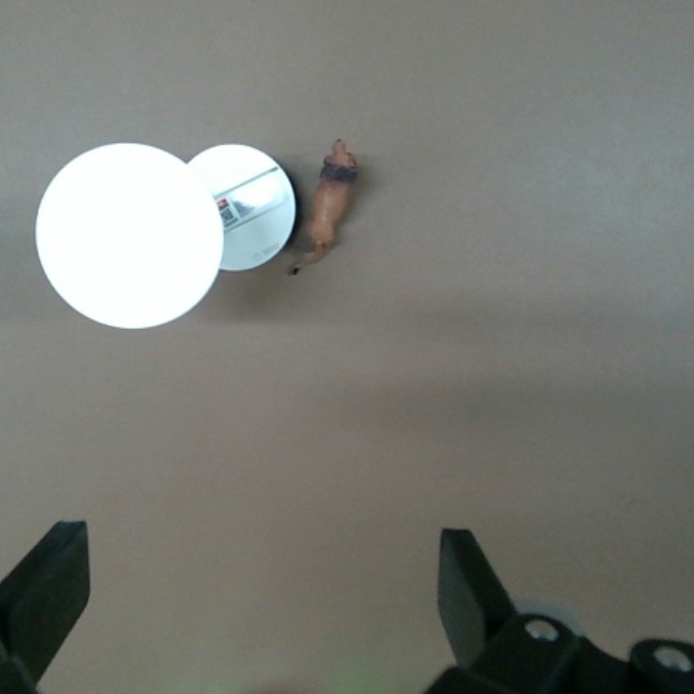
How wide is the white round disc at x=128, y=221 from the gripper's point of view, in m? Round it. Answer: It's about 0.12 meters across.
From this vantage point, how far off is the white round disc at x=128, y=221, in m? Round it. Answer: I'd say 0.38 meters.
